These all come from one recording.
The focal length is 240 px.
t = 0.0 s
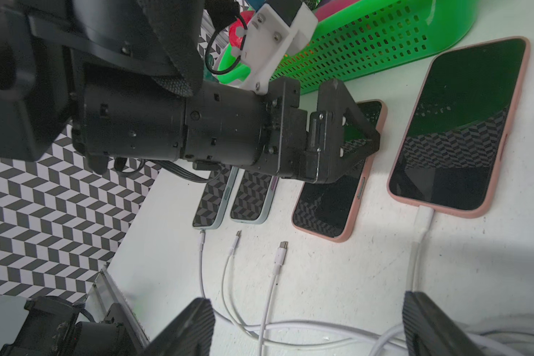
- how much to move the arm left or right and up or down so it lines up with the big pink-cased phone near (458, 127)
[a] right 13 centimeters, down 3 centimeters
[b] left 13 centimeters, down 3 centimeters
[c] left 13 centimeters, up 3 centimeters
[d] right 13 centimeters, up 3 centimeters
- d
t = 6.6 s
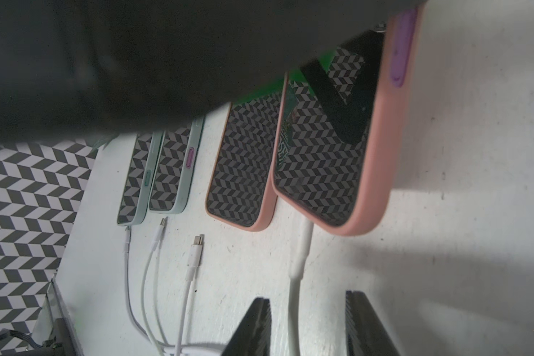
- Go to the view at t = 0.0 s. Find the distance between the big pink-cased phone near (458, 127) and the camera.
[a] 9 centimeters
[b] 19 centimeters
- b
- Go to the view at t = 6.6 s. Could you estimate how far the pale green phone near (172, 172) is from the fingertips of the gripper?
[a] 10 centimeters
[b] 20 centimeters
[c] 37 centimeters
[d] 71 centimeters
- b
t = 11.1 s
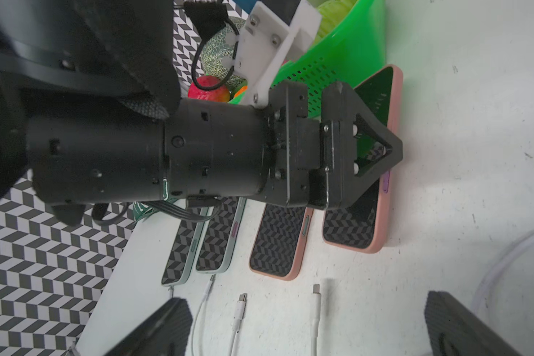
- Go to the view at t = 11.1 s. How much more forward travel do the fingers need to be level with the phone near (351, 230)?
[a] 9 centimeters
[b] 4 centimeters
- a
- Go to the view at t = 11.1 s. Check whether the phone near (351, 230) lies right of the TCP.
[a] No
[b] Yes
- b
